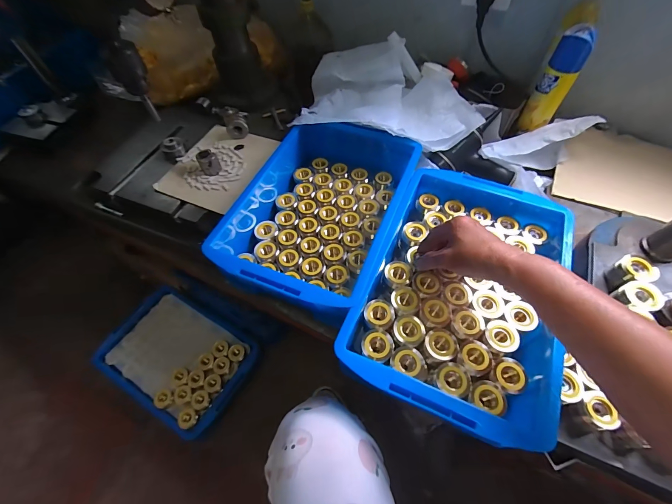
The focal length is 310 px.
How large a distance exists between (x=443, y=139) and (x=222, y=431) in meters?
0.850

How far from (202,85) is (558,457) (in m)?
0.924

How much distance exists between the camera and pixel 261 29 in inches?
28.37

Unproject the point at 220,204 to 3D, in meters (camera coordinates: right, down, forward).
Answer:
(-0.196, -0.081, 0.529)

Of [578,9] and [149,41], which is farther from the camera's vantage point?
[149,41]

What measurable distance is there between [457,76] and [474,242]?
487 millimetres

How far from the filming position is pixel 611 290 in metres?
0.423

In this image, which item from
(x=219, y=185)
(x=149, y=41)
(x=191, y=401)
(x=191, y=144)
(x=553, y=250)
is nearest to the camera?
(x=553, y=250)

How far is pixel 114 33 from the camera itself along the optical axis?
0.431 metres

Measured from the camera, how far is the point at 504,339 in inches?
15.93

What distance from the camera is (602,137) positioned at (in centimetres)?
64.6

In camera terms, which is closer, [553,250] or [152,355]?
[553,250]

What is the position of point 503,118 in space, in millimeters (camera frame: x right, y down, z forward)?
(327, -261, 608)

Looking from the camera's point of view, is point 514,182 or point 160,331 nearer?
point 514,182

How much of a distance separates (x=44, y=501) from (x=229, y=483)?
0.428m

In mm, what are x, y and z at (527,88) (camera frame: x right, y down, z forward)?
(388, -333, 631)

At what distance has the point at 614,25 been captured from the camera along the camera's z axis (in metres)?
0.548

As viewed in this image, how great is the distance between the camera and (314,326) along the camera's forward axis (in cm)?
48.8

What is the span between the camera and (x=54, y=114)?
72.7cm

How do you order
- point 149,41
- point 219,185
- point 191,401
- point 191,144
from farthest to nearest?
point 149,41, point 191,401, point 191,144, point 219,185

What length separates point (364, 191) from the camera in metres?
0.586

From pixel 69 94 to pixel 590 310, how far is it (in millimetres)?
1090

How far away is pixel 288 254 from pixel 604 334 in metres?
0.398
